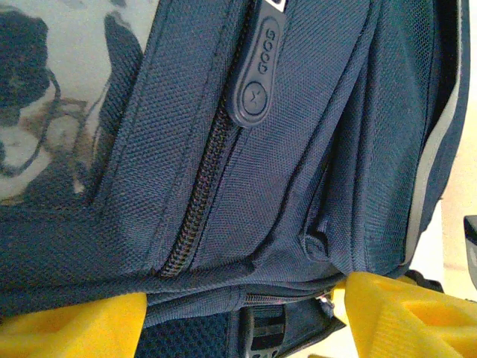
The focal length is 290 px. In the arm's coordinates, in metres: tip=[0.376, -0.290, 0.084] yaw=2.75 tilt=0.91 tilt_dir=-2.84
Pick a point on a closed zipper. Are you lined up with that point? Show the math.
Closed zipper: pixel (194, 206)
Where the gripper would land if lowered straight down: (220, 278)
Error right in the picture ≈ -0.016 m
Error up in the picture ≈ 0.026 m
Picture right, in the arm's axes = (cos(yaw), sin(yaw)) = (cos(2.75), sin(2.75)) = (-0.924, 0.382)
Picture up, in the arm's axes = (-sin(yaw), cos(yaw)) = (-0.382, -0.924)
Move = error right × picture right + error up × picture up = -0.016 × (-0.924, 0.382) + 0.026 × (-0.382, -0.924) = (0.005, -0.030) m
Target = tip + move = (0.376, -0.290) + (0.005, -0.030) = (0.381, -0.320) m
Length of the move = √(0.005² + (-0.030)²) = 0.030 m
Lined up (within 0.02 m)? 0.030 ≥ 0.02, so no
